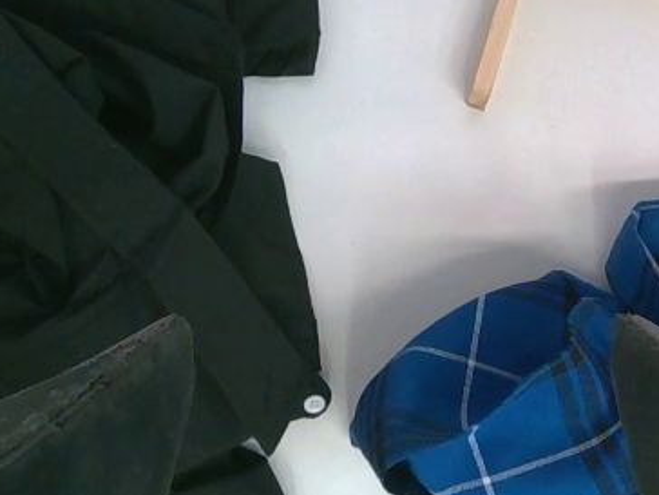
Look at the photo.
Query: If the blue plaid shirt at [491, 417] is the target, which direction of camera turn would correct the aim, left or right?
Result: Right.
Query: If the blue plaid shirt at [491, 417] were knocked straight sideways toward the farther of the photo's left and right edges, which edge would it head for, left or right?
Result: Left.
